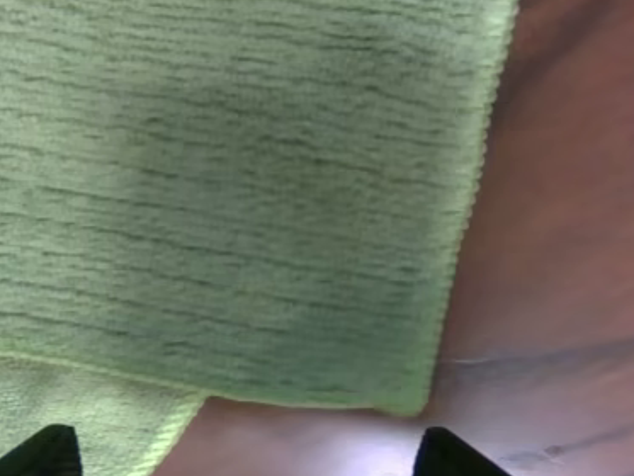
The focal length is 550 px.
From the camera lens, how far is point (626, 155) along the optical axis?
0.118m

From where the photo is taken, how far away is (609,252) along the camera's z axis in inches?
4.71

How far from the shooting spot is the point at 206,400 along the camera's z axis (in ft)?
0.411

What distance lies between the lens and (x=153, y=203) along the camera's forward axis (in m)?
0.122

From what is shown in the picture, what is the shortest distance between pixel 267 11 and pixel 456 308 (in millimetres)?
75

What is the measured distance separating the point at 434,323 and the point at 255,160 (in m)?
0.052

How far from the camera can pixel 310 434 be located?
0.125 m

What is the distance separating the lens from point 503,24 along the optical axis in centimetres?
11.7

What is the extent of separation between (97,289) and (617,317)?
0.368 feet

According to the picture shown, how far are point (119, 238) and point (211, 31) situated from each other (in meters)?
0.050

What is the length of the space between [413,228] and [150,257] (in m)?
0.059

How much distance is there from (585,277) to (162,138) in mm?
94

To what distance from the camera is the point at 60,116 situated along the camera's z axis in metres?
0.119

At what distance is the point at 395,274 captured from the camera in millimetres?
122

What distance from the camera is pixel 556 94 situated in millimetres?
118

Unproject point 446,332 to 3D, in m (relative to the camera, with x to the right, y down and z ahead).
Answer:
(0.027, 0.020, 0.122)

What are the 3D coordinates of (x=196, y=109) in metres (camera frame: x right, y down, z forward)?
(-0.027, -0.028, 0.120)

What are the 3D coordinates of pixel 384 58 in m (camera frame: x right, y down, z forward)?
(0.013, -0.037, 0.118)
